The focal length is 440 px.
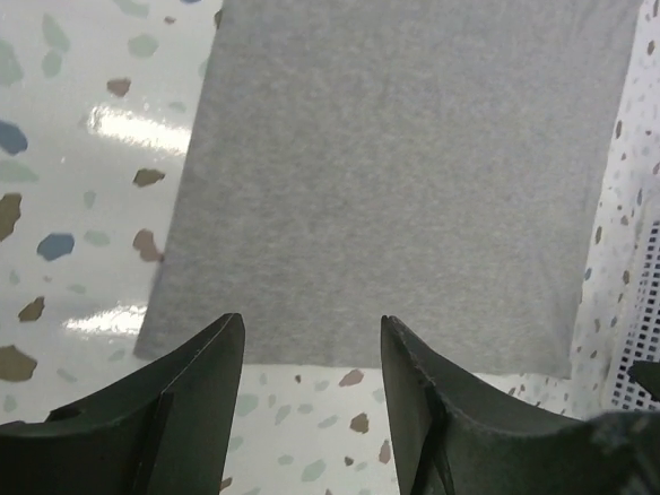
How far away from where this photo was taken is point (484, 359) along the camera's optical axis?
39.7 cm

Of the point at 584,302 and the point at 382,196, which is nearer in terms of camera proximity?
the point at 382,196

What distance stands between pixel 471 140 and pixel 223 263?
0.22m

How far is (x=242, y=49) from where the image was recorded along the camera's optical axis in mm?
243

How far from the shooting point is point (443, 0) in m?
0.32

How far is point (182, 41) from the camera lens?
22.6 centimetres

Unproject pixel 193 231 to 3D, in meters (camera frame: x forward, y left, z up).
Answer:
(0.240, 0.074, 0.009)

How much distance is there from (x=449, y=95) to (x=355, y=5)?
0.329 ft

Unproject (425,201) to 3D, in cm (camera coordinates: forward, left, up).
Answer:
(33.3, -7.2, 3.5)

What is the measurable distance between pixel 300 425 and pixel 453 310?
0.518ft

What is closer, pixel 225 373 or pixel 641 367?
pixel 225 373

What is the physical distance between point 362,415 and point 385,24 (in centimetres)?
27.6

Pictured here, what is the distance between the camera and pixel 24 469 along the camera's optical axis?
4.7 centimetres

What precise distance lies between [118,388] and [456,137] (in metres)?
0.31

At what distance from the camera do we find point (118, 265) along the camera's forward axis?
222 millimetres

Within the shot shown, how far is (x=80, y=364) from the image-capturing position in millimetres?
218

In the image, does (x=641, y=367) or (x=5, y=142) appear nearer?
(x=5, y=142)

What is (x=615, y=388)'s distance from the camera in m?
0.52

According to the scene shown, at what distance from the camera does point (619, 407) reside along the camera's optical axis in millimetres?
518

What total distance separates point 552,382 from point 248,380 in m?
0.36

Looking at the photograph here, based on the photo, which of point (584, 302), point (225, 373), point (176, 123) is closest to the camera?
point (225, 373)

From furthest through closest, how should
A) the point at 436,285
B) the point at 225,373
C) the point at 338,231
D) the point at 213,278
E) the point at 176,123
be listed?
the point at 436,285 → the point at 338,231 → the point at 213,278 → the point at 176,123 → the point at 225,373

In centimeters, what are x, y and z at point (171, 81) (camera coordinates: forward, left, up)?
(22.5, 8.1, 8.5)
